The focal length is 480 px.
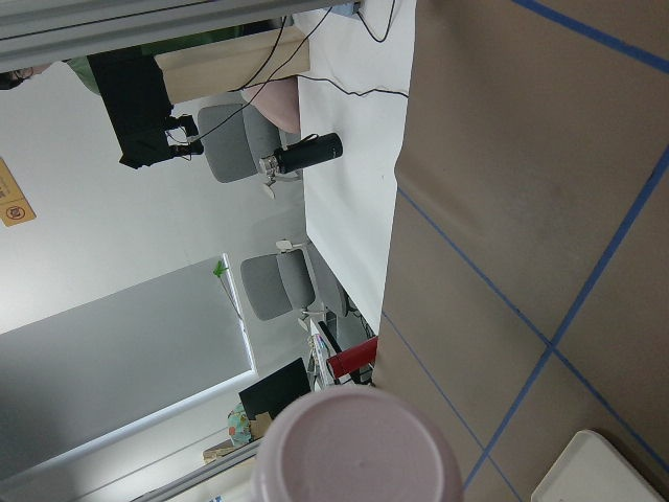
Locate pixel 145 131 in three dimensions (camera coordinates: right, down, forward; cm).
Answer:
(-49.7, -30.9, 126.4)

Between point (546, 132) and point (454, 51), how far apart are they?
18.1cm

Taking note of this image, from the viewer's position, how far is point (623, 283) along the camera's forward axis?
541 millimetres

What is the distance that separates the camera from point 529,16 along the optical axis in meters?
0.528

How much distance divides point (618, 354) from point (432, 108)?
0.425m

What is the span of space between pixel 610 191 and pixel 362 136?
0.776 metres

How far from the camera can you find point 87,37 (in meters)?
0.499

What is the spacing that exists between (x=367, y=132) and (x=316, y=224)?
65.9 cm

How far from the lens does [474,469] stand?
106.3cm

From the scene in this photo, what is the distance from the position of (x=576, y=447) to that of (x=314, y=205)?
1.212 m

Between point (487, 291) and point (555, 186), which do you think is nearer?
point (555, 186)

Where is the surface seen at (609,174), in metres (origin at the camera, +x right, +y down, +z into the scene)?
(0.288, -0.079, 0.508)

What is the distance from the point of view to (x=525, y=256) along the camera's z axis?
67.3 centimetres

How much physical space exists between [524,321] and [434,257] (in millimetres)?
219

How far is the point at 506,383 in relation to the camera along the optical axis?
0.826 meters

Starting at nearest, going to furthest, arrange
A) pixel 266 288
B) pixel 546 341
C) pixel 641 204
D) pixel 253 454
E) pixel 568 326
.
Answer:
pixel 641 204 → pixel 568 326 → pixel 546 341 → pixel 253 454 → pixel 266 288

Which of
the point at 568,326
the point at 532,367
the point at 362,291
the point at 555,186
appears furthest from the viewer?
the point at 362,291

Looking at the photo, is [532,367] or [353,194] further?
[353,194]

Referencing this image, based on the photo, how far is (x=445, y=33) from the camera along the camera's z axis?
0.657 meters

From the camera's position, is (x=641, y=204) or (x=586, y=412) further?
(x=586, y=412)

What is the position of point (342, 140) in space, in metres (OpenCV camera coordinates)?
(0.018, -0.300, 1.334)

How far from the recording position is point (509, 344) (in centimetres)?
78.0

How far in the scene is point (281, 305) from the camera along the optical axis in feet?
10.810
